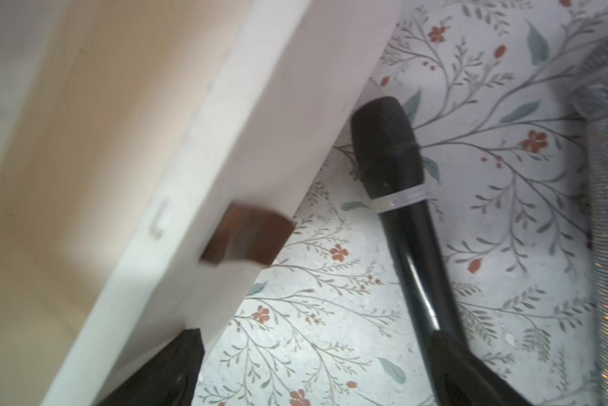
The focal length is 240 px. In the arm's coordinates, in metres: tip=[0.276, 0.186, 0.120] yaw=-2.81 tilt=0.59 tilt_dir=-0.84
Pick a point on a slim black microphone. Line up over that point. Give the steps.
Slim black microphone: pixel (401, 184)
Going straight down, the gripper lands at: (349, 285)
Offset right in the picture ≈ 0.039 m
Offset up in the picture ≈ 0.071 m
Picture right, in the arm's axes = (cos(yaw), sin(yaw)) = (cos(-2.81), sin(-2.81)) = (-0.946, -0.326)
Picture up, in the arm's axes = (-sin(yaw), cos(yaw)) = (0.326, -0.946)
Move = offset right × picture right + offset up × picture up = 0.039 × (-0.946, -0.326) + 0.071 × (0.326, -0.946) = (-0.014, -0.080) m
Target = tip + move = (0.276, 0.186) + (-0.014, -0.080) = (0.262, 0.106) m
Length of the move = √((-0.014)² + (-0.080)²) = 0.081 m
Lined up before moving (within 0.02 m)? 0.081 ≥ 0.02, so no
